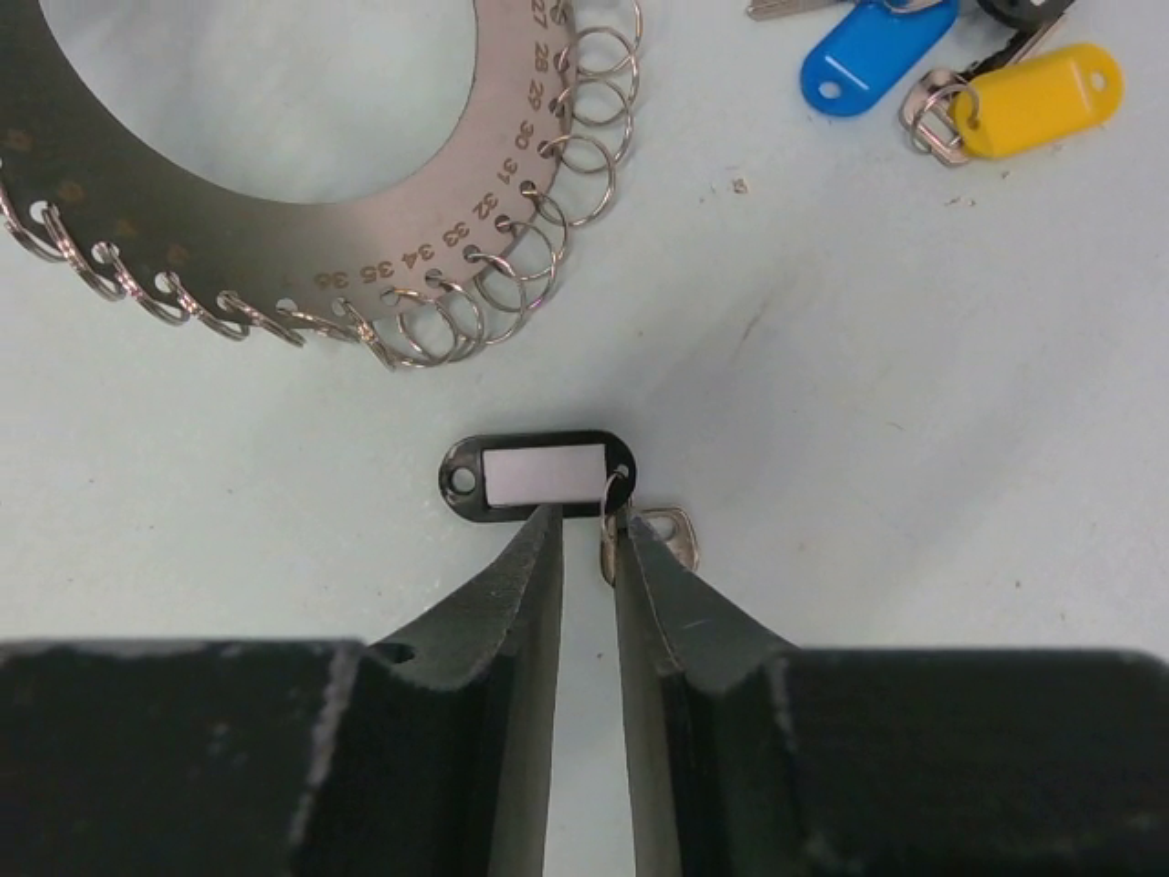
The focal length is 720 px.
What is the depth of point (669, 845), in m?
0.07
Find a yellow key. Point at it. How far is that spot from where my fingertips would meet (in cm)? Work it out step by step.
Where the fingertips would meet: at (587, 524), depth ≈ 14.9 cm
Yellow key: at (1020, 108), depth ≈ 18.0 cm
Ahead = object depth − fingertip depth = 18.0 − 14.9 = 3.1 cm
Right of the fingertips ≈ 11.0 cm
Down from the fingertips ≈ -10.2 cm
Straight-line distance = √(ahead² + right² + down²) = √(3.1² + 11.0² + (-10.2)²) = 15.3 cm
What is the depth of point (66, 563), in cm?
17.4
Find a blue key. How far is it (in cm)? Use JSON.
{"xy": [874, 46], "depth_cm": 18.1}
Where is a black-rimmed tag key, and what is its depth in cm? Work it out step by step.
Pixel: (497, 479)
Opposite edges: (439, 481), (636, 472)
Span in pixels = √((636 − 439)² + (481 − 472)²) = 197 px
True span ≈ 4.8 cm
Depth = focal length × true span ÷ span in pixels = 720 × 4.8 ÷ 197 = 17.5 cm
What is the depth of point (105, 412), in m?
0.18
